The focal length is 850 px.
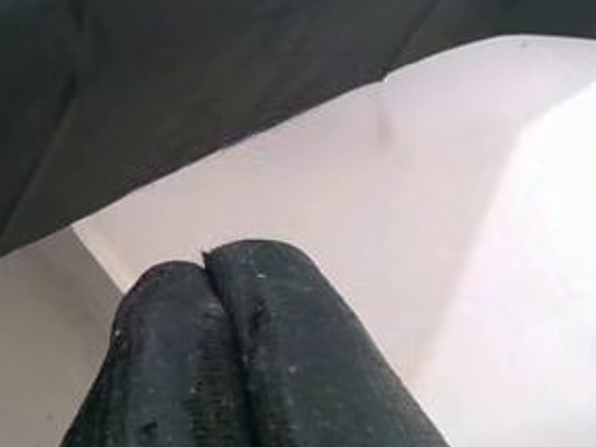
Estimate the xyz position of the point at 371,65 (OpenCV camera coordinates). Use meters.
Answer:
(0.040, -0.090, 0.489)

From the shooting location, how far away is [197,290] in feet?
0.27

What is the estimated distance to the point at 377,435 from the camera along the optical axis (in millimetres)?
65

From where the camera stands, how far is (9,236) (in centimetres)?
31.7

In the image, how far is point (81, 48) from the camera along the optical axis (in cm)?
25.8

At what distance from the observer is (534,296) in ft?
2.33

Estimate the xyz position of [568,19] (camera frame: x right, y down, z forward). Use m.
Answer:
(0.180, -0.138, 0.602)

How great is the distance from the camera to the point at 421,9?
48.3 cm

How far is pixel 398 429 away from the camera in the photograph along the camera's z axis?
0.217 feet

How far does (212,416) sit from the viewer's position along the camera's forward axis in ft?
0.22

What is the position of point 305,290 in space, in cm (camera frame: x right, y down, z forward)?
(0.0, 0.6, 8.0)

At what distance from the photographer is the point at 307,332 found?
0.243ft
